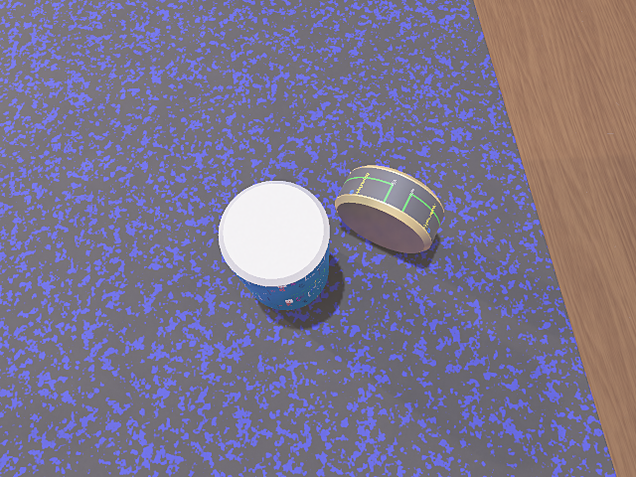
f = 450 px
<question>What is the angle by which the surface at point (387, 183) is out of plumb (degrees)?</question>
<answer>79 deg</answer>
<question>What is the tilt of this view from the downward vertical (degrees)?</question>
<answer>18 deg</answer>
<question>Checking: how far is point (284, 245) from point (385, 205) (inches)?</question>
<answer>3.3 in</answer>
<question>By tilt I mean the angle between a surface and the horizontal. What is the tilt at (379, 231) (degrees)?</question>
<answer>90 deg</answer>
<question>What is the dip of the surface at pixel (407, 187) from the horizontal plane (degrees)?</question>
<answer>9 deg</answer>
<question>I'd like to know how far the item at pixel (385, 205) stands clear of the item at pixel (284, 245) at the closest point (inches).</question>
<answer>0.9 in</answer>
